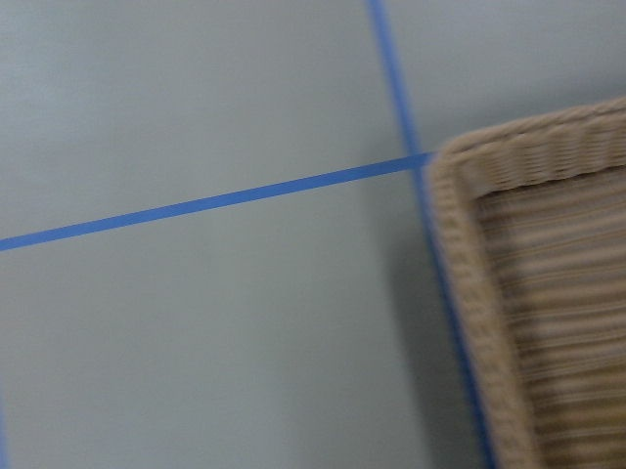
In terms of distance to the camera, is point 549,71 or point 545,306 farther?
point 549,71

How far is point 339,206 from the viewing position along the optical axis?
1.317 feet

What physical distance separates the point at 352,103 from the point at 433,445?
30.1 centimetres

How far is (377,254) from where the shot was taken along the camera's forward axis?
394 millimetres

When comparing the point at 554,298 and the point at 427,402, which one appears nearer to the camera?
the point at 554,298

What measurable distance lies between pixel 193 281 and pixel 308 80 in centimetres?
21.2

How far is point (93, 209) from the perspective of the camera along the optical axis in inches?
17.01

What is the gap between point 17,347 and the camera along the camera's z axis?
17.06 inches

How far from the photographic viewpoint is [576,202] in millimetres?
344

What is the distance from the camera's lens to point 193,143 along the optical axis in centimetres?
42.4

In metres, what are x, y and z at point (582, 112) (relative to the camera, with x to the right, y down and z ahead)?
(0.176, -0.081, 0.296)

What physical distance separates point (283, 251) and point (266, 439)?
0.16 m

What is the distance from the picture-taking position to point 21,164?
0.45m

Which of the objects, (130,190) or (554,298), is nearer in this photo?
(554,298)

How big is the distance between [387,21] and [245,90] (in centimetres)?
14.3

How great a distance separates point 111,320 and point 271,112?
243 millimetres

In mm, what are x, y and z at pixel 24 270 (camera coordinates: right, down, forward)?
(-278, 33, 437)

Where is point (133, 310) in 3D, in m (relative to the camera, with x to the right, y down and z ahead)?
(-0.166, 0.068, 0.419)

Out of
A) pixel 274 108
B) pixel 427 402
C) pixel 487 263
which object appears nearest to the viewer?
pixel 487 263

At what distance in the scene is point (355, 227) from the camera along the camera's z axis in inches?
15.68

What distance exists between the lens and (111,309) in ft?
1.38

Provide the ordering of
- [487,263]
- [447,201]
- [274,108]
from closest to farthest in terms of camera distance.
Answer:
[447,201] → [487,263] → [274,108]

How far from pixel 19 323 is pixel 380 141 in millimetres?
383
